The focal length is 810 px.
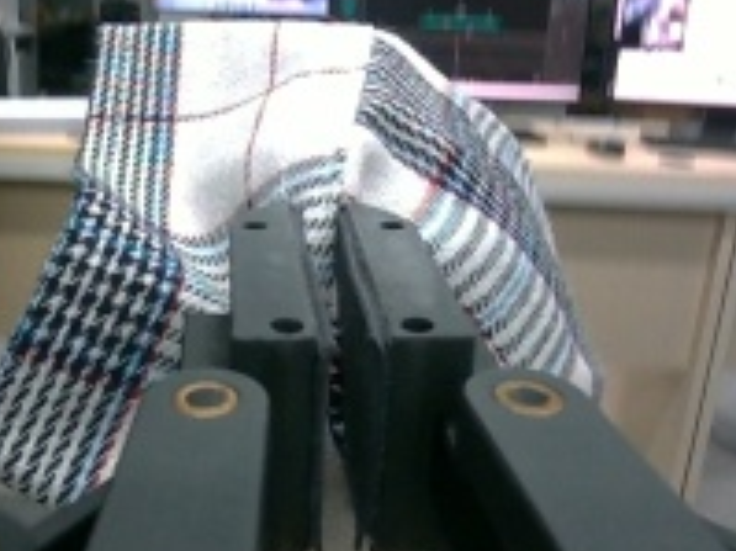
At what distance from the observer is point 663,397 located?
6.224 ft

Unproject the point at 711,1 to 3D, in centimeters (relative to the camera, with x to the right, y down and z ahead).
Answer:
(75.9, -61.4, 187.1)

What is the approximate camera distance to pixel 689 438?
6.015 feet

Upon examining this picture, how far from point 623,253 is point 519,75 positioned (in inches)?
20.84

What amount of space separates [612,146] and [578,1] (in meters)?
0.41

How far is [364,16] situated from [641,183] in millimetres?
709

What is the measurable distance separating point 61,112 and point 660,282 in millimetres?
1268

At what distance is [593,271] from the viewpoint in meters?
1.66

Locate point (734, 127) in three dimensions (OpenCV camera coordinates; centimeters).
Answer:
(86.5, -35.9, 203.7)

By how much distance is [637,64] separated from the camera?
193.4 centimetres

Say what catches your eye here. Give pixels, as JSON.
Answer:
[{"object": "cloth", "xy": [264, 164]}]

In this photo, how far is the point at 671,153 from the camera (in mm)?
1778

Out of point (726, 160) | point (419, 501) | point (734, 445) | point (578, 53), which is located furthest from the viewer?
point (734, 445)

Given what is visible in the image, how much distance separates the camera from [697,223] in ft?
5.41

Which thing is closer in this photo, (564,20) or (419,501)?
(419,501)

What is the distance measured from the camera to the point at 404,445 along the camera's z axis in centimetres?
8.2

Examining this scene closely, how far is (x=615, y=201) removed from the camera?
5.227 ft
